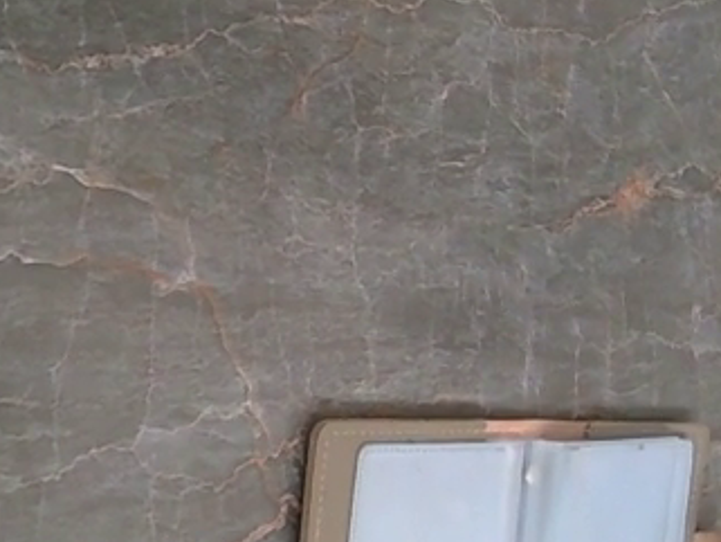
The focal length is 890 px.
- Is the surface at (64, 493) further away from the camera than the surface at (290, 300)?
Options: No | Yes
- No
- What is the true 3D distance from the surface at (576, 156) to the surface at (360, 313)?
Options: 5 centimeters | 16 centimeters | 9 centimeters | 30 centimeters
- 9 centimeters
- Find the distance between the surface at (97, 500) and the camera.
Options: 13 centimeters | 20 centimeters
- 20 centimeters
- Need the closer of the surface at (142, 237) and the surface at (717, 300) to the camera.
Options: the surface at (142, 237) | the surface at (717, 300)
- the surface at (142, 237)
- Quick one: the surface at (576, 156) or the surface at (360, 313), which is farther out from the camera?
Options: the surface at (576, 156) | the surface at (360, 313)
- the surface at (576, 156)
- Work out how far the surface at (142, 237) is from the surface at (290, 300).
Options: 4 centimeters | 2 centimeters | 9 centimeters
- 4 centimeters
